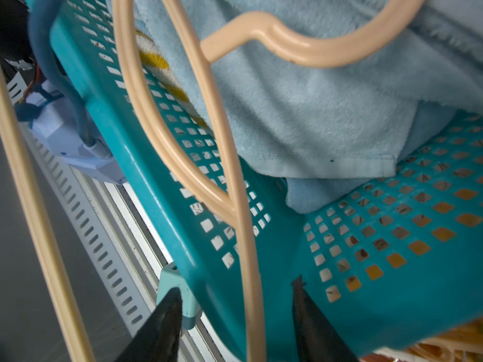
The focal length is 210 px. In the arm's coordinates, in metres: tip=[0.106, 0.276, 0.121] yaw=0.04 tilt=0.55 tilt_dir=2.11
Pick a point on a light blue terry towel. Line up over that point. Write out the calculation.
Light blue terry towel: pixel (317, 123)
Spot straight below the gripper: (245, 290)
Gap right in the image ≈ 0.036 m
Gap up in the image ≈ 0.083 m
Image right, in the arm's axes = (cos(yaw), sin(yaw)) = (cos(0.04), sin(0.04)) = (0.999, 0.040)
Image up, in the arm's axes = (-sin(yaw), cos(yaw)) = (-0.040, 0.999)
Move = gap right · image right + gap up · image up = 0.036 · (0.999, 0.040) + 0.083 · (-0.040, 0.999) = (0.033, 0.084) m
Goal = tip + move = (0.106, 0.276) + (0.033, 0.084) = (0.139, 0.360) m
Length of the move = √(0.033² + 0.084²) = 0.090 m
Lined up to begin with (within 0.02 m)? 0.090 ≥ 0.02, so no
